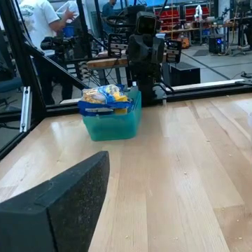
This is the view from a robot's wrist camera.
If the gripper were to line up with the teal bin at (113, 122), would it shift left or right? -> The answer is left.
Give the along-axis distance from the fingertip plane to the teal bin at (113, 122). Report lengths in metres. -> Still 0.406 metres.
